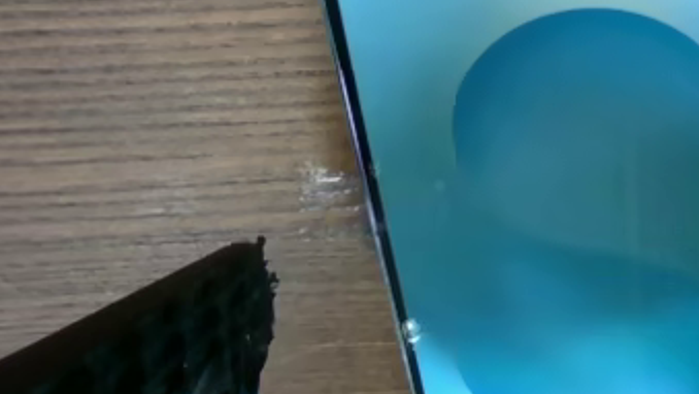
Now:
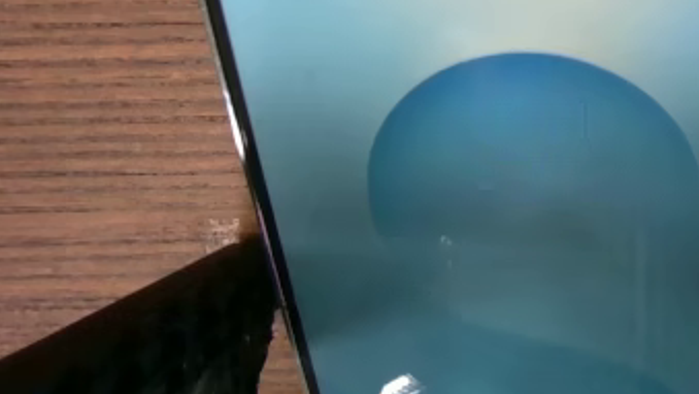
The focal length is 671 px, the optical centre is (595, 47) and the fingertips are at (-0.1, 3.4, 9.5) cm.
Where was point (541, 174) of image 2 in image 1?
[603, 111]
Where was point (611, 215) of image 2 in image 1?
[659, 142]
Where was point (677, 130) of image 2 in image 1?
out of view
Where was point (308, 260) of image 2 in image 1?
[399, 196]
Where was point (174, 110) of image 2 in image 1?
[275, 66]
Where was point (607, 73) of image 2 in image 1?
[660, 23]
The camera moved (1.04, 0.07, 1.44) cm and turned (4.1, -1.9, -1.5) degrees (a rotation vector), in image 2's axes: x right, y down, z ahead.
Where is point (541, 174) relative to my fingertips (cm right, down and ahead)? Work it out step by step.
Same point in image 1: (603, 111)
Lens distortion: small
With the camera's turn undone = (603, 111) rotated by (-4.1, 1.9, 1.5) degrees = (623, 160)
Parallax in x = 623 - 541 = 82 px
Pixels from centre = 623 - 595 = 28 px
Depth = (focal length * move right - pixels from centre * move ahead) / parallax = (671 * 1.04 - 28 * 1.44) / 82 = (697.84 - 40.32) / 82 = 657.52 / 82 = 8.0 cm
Right of the camera = (x - centre x) * depth / focal length = (541 - 595) * 8.0 / 671 = -0.6 cm
Down from the camera = (y - centre y) * depth / focal length = (174 - 47) * 8.0 / 671 = 1.5 cm
From the fingertips = (right, down, depth) - fingertips = (-0.6, 1.5, 8.0) - (-0.1, 3.4, 9.5) = (-0.5, -1.9, -1.5) cm
Between the fingers? no
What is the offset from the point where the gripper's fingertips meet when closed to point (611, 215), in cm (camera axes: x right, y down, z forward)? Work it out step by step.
Same point in image 1: (659, 142)
Lens distortion: small
With the camera's turn undone = (659, 142) rotated by (-4.1, 1.9, 1.5) degrees = (679, 194)
Parallax in x = 679 - 611 = 68 px
Pixels from centre = 679 - 595 = 84 px
Depth = (focal length * move right - pixels from centre * move ahead) / parallax = (671 * 1.04 - 84 * 1.44) / 68 = (697.84 - 120.96) / 68 = 576.88 / 68 = 8.5 cm
Right of the camera = (x - centre x) * depth / focal length = (611 - 595) * 8.5 / 671 = 0.2 cm
Down from the camera = (y - centre y) * depth / focal length = (215 - 47) * 8.5 / 671 = 2.1 cm
From the fingertips = (right, down, depth) - fingertips = (0.2, 2.1, 8.5) - (-0.1, 3.4, 9.5) = (0.3, -1.3, -1.0) cm
Between the fingers? maybe
